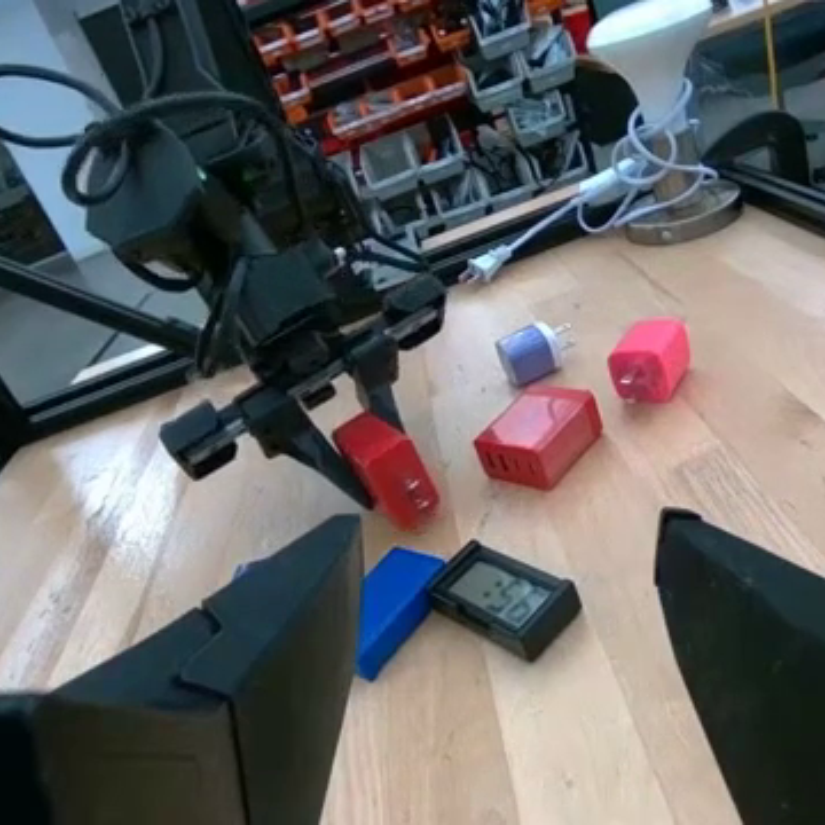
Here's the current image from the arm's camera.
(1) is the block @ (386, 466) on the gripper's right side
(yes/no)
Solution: no
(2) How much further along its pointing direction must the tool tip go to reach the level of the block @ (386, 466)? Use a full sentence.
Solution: Along where the gripper points, the separation between its tips and the block @ (386, 466) is 9.6 in.
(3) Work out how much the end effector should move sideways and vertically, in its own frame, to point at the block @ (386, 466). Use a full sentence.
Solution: The in-plane displacement from the gripper axis to the block @ (386, 466) amounts to 1.4 in left and 3.8 in down.
